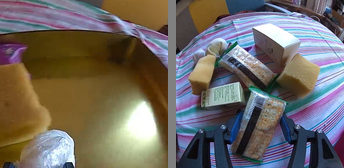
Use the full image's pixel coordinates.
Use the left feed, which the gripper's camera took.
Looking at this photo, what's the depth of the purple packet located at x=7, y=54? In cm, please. 21.3 centimetres
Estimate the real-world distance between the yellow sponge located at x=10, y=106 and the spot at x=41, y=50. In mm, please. 142 millimetres
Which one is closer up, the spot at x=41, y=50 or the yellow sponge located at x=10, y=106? the yellow sponge located at x=10, y=106
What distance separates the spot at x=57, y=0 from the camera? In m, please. 0.467 metres
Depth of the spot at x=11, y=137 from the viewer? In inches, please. 5.3 inches
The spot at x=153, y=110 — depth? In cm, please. 26.4 centimetres
